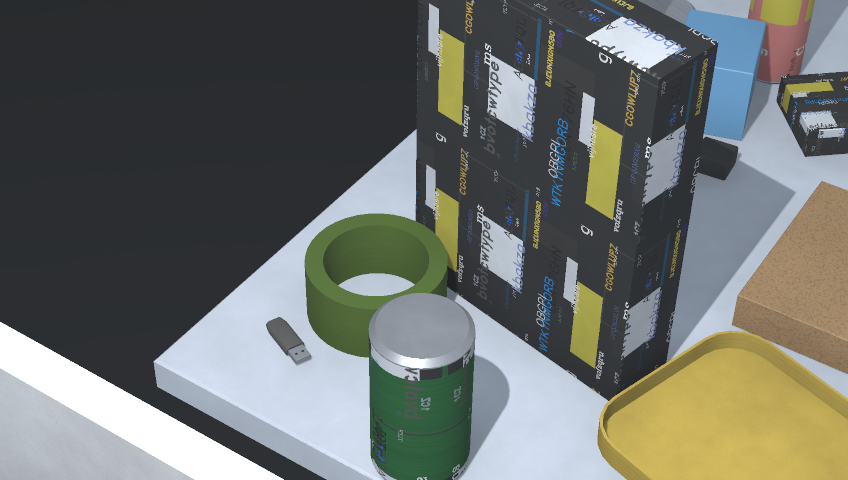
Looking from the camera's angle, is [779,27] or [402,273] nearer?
[402,273]

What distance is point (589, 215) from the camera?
1004 mm

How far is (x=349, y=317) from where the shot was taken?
1.091m

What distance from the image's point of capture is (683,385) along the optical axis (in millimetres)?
1093

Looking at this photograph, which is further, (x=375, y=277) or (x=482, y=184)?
(x=375, y=277)

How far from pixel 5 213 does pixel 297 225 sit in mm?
419

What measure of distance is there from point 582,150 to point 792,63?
1.460ft

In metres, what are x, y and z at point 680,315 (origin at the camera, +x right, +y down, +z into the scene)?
(0.188, 0.055, 1.150)

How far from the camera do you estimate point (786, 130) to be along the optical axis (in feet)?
4.330

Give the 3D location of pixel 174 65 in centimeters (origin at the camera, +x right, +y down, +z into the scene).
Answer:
(-40.1, -28.0, 251.8)

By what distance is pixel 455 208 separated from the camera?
111.3 cm

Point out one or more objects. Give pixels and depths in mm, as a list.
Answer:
- can (421, 387): 954 mm
- charger (717, 158): 1260 mm

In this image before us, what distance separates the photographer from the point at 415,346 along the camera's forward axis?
95.1 centimetres

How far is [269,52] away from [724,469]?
1.643 metres

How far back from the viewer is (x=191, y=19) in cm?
261.9

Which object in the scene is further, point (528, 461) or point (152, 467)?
point (528, 461)

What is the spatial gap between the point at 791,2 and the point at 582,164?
41.3 centimetres

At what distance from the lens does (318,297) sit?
3.611 ft
